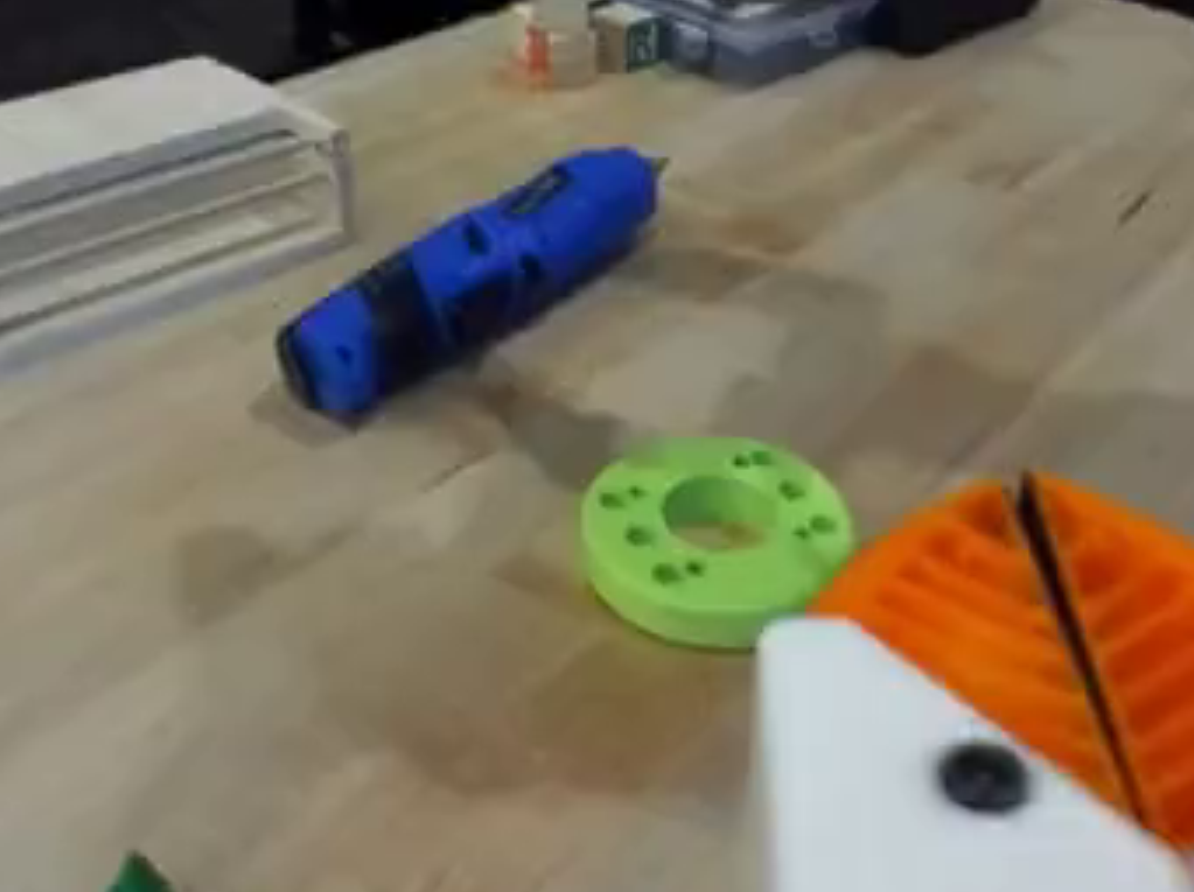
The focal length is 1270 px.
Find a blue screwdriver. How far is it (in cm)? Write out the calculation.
Location: (477, 278)
Endpoints: (445, 222), (508, 332)
Span in pixels = sqrt((508 - 445)**2 + (332 - 222)**2) = 127 px
Actual span ~ 4.9 cm
Depth = focal length * actual span / span in pixels = 1270 * 4.9 / 127 = 49.0 cm
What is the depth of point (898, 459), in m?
0.474
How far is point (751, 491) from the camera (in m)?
0.426
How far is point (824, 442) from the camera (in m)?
0.480
